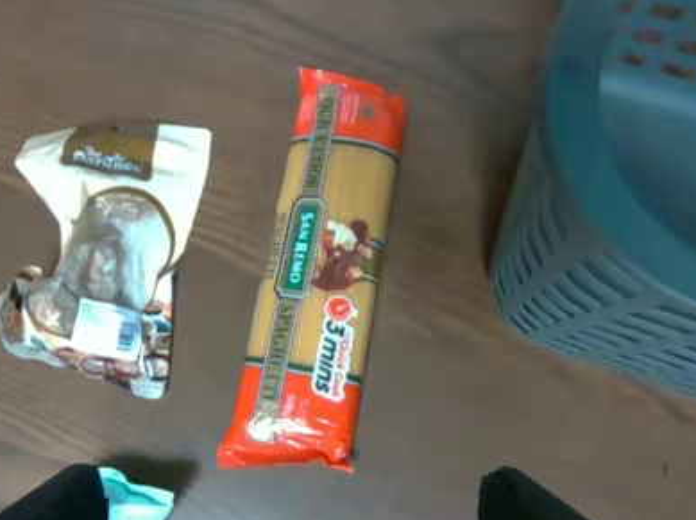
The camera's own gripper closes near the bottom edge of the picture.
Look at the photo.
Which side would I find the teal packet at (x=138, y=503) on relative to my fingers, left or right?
Left
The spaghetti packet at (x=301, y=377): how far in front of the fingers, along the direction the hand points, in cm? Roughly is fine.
27 cm
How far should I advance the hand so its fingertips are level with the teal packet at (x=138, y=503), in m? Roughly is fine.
0.21 m
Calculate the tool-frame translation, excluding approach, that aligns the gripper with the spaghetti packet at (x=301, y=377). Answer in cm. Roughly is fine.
Right 1 cm and down 16 cm
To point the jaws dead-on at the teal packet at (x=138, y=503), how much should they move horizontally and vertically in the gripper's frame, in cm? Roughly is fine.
Left 10 cm and down 22 cm
